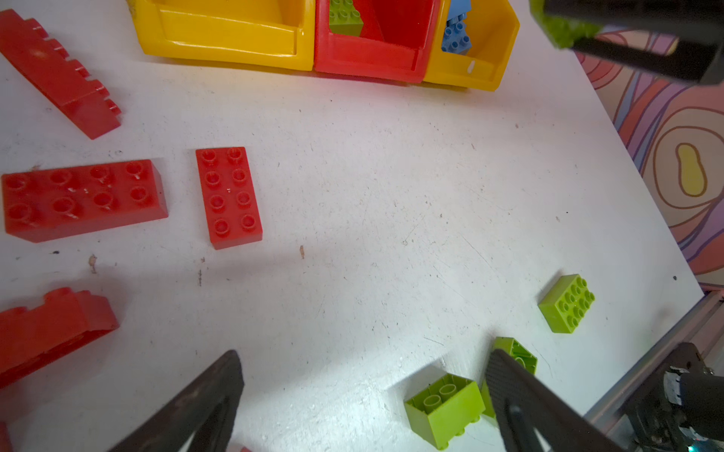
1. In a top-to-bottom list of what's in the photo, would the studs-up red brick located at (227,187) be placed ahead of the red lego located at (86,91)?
no
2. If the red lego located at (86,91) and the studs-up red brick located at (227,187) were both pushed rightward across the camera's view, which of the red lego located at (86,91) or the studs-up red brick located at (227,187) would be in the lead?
the studs-up red brick
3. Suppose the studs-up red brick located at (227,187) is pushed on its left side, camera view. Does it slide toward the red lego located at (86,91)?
no
